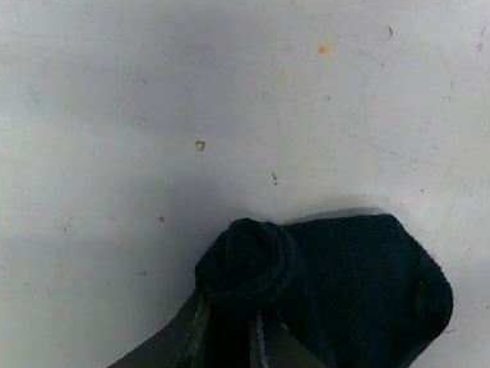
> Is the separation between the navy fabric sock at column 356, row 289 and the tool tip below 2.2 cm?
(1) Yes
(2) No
(2) No
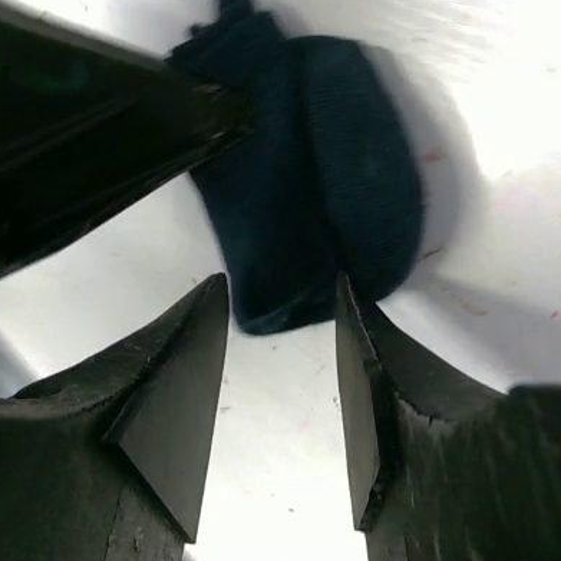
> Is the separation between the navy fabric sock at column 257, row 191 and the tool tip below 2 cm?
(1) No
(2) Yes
(1) No
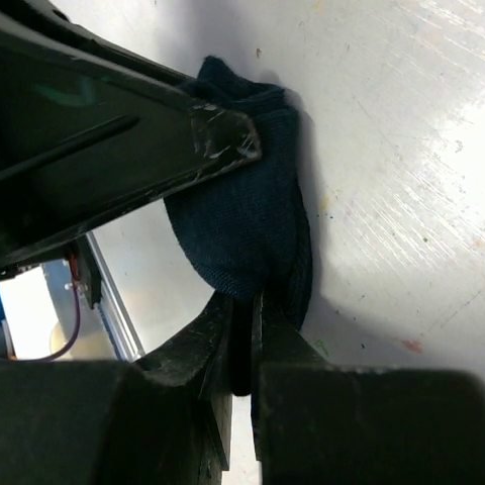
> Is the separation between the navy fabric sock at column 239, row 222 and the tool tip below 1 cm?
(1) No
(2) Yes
(1) No
